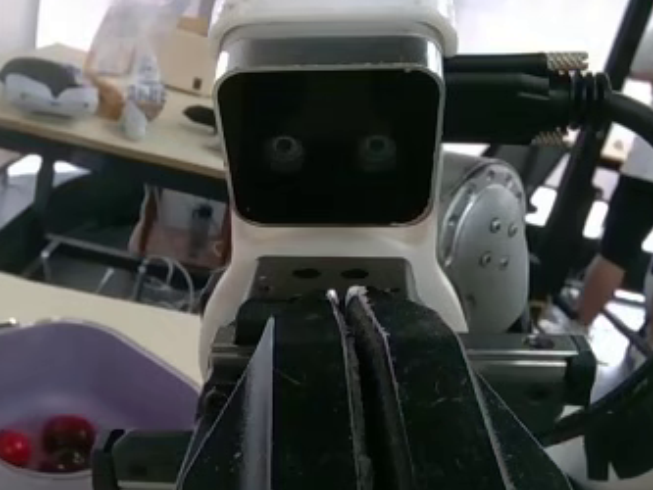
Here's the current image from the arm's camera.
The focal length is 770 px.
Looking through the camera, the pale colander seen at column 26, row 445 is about 43.3 centimetres away.
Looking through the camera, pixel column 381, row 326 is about 8.1 centimetres away.
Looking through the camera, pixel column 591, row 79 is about 15.2 centimetres away.
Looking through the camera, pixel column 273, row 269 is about 16.2 centimetres away.
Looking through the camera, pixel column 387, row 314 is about 8.4 centimetres away.
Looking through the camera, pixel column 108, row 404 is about 50.7 centimetres away.
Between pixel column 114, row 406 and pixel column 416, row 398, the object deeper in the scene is pixel column 114, row 406.
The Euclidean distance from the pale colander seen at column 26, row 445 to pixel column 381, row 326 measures 41.0 centimetres.
